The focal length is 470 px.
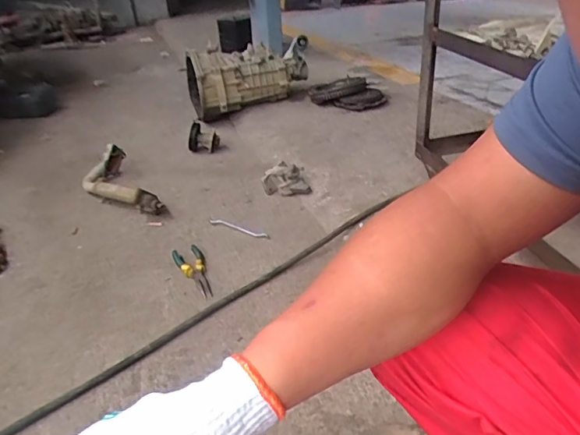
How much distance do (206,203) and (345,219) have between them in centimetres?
44.4

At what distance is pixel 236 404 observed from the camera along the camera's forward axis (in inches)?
11.34

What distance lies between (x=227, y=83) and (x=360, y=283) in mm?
1684

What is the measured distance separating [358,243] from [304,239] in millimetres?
828

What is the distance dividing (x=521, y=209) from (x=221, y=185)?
1.22m

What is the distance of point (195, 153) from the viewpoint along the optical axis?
1741 millimetres

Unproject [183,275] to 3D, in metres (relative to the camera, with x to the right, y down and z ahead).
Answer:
(-0.247, 0.135, 1.091)

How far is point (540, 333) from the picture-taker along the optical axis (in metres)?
0.39

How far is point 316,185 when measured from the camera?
1.38m

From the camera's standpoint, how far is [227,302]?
1.00 m

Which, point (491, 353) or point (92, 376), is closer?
point (491, 353)

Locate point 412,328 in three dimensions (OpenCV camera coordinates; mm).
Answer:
(89, 81, 342)

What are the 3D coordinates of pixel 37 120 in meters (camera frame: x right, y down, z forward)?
(-1.337, -0.513, 2.479)

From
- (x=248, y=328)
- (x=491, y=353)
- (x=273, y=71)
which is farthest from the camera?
(x=273, y=71)

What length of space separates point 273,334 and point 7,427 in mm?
688

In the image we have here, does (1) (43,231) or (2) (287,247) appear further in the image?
(1) (43,231)

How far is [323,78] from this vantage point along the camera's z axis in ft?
9.01

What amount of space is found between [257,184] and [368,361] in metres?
1.14

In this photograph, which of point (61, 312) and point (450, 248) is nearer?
point (450, 248)

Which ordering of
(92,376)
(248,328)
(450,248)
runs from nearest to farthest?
(450,248) < (92,376) < (248,328)

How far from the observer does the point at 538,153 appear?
30.7 cm

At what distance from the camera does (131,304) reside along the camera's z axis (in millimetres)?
1042

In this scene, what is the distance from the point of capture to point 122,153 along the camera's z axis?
5.420 feet
